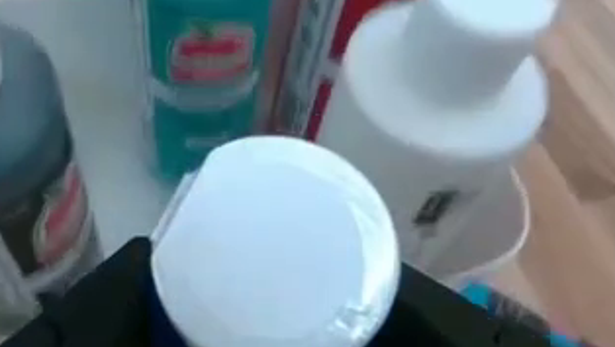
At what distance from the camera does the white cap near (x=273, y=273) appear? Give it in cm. about 6.9 centimeters
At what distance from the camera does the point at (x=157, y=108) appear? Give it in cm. about 23.5 centimeters
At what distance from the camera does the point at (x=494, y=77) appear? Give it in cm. about 14.9 centimeters
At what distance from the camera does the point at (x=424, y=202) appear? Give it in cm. about 16.9 centimeters
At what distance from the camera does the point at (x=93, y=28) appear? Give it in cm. about 25.3 centimeters
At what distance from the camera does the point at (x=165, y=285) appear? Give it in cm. about 6.9 centimeters
